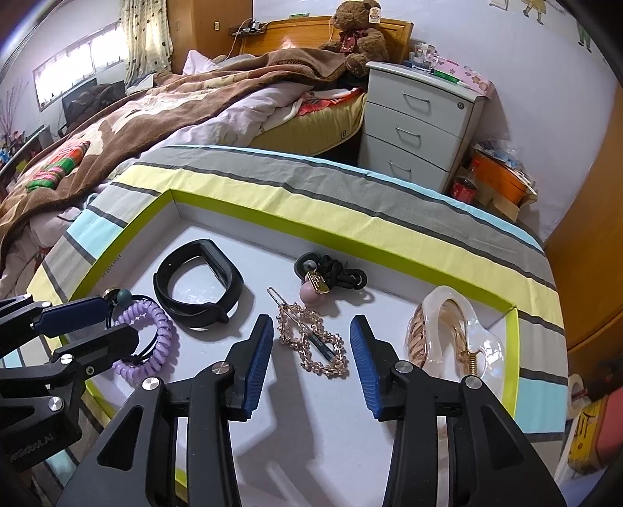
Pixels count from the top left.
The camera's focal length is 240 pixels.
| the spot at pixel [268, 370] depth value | 12 cm |
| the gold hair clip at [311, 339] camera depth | 13 cm |
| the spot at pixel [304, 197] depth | 21 cm |
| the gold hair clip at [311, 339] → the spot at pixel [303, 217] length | 10 cm |
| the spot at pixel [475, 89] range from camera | 59 cm |
